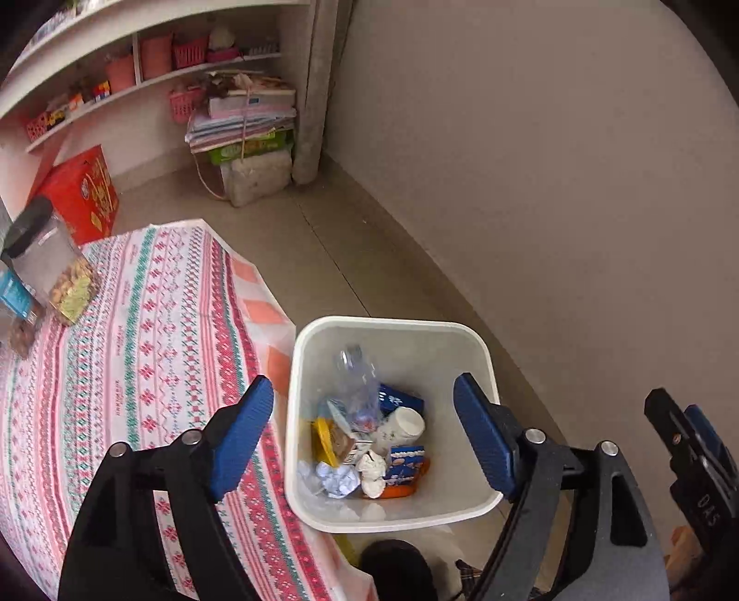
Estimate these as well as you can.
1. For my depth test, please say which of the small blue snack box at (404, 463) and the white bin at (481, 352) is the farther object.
The small blue snack box.
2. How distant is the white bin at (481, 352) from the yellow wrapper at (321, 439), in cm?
26.3 cm.
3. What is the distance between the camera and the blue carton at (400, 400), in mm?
442 mm.
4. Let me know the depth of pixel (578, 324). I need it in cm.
37.5 cm.
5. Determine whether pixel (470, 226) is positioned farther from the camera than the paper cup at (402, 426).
Yes.
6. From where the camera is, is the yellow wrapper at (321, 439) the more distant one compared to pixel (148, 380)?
Yes.
